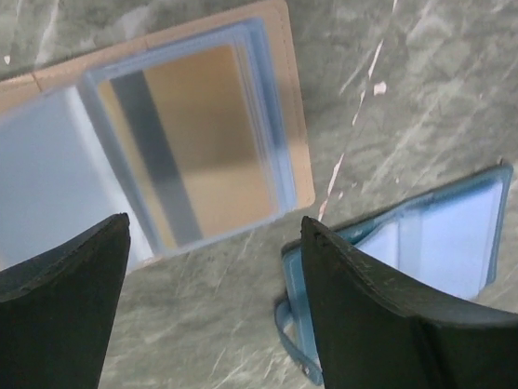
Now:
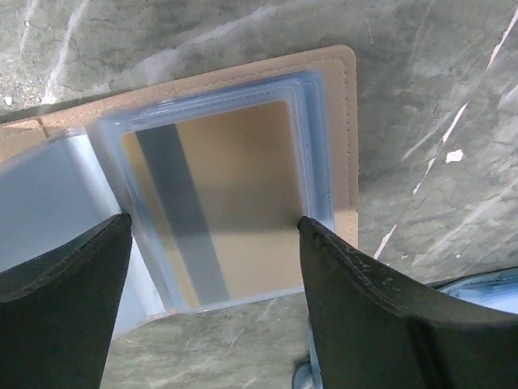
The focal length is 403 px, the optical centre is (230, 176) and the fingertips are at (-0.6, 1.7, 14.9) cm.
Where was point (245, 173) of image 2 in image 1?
[205, 112]
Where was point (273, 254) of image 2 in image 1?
[240, 191]
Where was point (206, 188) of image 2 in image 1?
[173, 128]
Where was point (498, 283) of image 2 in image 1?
[433, 201]
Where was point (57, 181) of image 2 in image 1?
[53, 130]
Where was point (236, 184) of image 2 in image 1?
[199, 123]
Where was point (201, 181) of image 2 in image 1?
[168, 122]
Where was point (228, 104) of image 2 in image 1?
[187, 50]
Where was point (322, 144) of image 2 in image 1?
[272, 82]
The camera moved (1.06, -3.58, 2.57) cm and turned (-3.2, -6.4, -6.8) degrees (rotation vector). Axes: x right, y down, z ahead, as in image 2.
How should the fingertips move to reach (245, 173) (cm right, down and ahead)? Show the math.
Match in image 1: (205, 112)
Lens distortion: small
Without the rotation = (205, 112) rotated by (3.2, 6.4, 6.8) degrees = (259, 89)
Parallax in y = 89 − 173 = -84 px
Pixels from centre = 89 − 176 = -87 px
Depth = (focal length × move down − pixels from centre × move ahead) / parallax = (403 × (-3.58) − (-87) × 2.57) / (-84) = (-1442.74 − (-223.59)) / (-84) = -1219.15 / (-84) = 14.5 cm
Right of the camera = (x − centre x) × depth / focal length = (245 − 230) × 14.5 / 403 = 0.5 cm
Down from the camera = (y − centre y) × depth / focal length = (173 − 176) × 14.5 / 403 = -0.1 cm
Offset = (right, down, depth) − fingertips = (0.5, -0.1, 14.5) − (-0.6, 1.7, 14.9) = (1.1, -1.8, -0.4) cm
Between the fingers? maybe
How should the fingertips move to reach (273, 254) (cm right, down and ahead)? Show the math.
Match in image 1: (240, 191)
Lens distortion: small
Without the rotation = (240, 191) rotated by (3.2, 6.4, 6.8) degrees = (285, 172)
Parallax in y = 172 − 254 = -82 px
Pixels from centre = 172 − 176 = -4 px
Depth = (focal length × move down − pixels from centre × move ahead) / parallax = (403 × (-3.58) − (-4) × 2.57) / (-82) = (-1442.74 − (-10.28)) / (-82) = -1432.46 / (-82) = 17.5 cm
Right of the camera = (x − centre x) × depth / focal length = (273 − 230) × 17.5 / 403 = 1.9 cm
Down from the camera = (y − centre y) × depth / focal length = (254 − 176) × 17.5 / 403 = 3.4 cm
Offset = (right, down, depth) − fingertips = (1.9, 3.4, 17.5) − (-0.6, 1.7, 14.9) = (2.5, 1.7, 2.6) cm
Between the fingers? no
